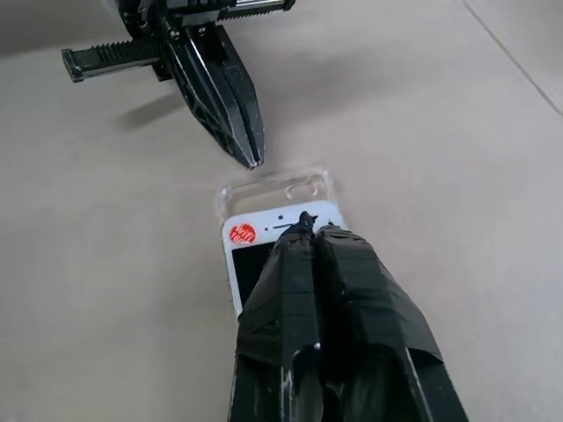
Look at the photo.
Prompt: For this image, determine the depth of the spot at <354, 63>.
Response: Estimated at 211 mm.

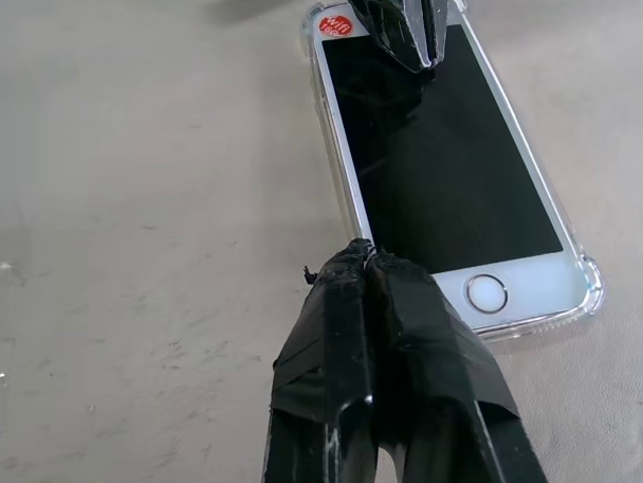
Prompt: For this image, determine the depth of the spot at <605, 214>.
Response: Estimated at 123 mm.

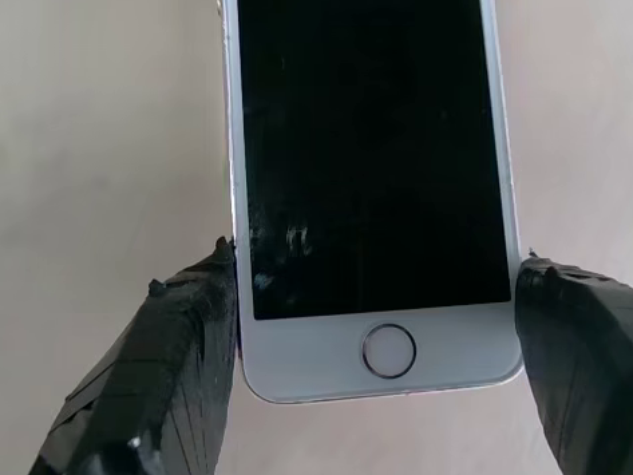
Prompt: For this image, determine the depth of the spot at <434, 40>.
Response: Estimated at 103 mm.

